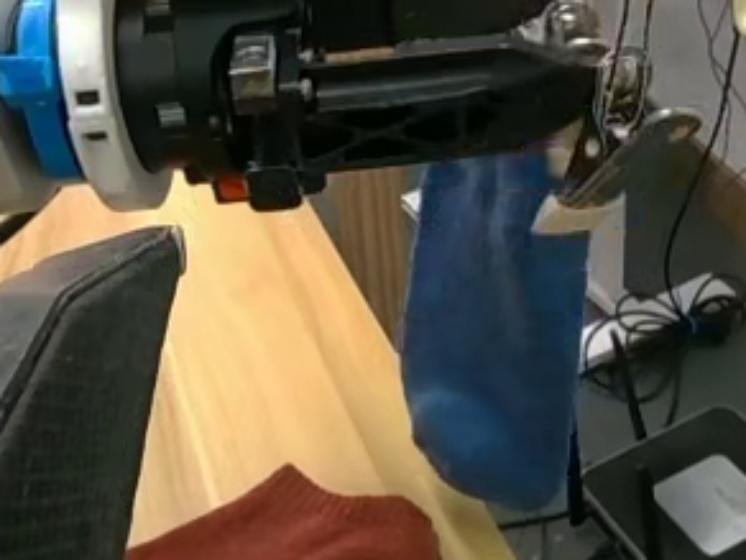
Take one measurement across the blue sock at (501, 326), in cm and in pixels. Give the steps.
Physical size ≈ 6.3 cm
Edges: (407, 318), (578, 333)
Size in the image = sqrt((578 - 407)^2 + (333 - 318)^2) = 172 px
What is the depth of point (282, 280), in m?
0.537
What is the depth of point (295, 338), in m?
0.493
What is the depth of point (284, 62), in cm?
21.9
